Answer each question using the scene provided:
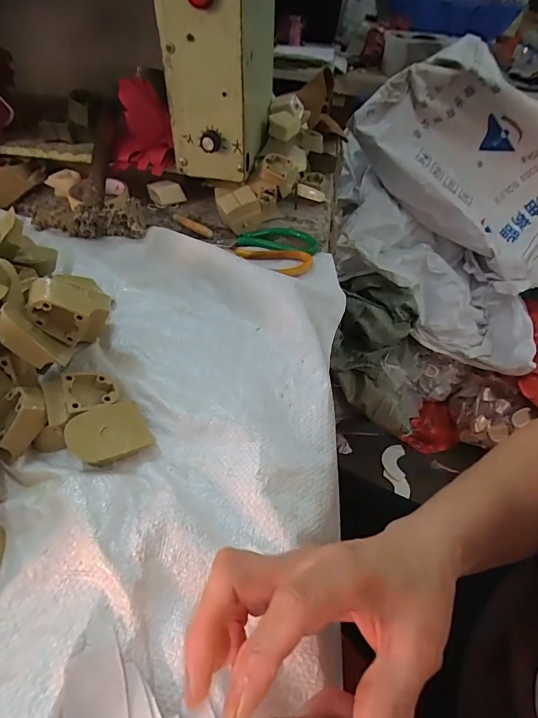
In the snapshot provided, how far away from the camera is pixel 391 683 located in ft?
0.513

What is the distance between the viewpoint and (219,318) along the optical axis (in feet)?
1.379

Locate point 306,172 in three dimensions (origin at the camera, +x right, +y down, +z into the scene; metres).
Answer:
(0.061, -0.302, 0.665)

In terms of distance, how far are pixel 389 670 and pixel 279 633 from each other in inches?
1.96

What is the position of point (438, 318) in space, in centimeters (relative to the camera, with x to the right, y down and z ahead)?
(42.8, -10.2, 103.4)

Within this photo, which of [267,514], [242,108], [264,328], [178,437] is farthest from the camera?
[242,108]

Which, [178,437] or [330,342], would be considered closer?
[178,437]

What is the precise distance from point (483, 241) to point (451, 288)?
138 millimetres

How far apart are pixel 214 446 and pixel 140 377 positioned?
0.307ft

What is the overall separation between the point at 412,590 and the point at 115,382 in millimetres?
257

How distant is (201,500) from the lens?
28.5 cm

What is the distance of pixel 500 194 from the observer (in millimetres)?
1111

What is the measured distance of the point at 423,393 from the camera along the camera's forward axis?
1125 millimetres

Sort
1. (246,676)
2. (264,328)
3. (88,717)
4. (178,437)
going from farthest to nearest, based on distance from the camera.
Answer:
(264,328) → (178,437) → (88,717) → (246,676)

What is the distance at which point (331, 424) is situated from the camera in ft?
1.123

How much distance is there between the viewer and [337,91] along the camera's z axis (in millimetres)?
1262

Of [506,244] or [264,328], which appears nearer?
[264,328]

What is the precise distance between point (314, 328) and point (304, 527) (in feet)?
0.637

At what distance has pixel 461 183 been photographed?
1035 mm

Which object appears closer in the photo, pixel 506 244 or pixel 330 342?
pixel 330 342

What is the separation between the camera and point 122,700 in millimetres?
205

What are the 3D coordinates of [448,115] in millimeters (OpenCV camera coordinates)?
(442, -598, 1005)

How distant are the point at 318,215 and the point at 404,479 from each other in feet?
2.607
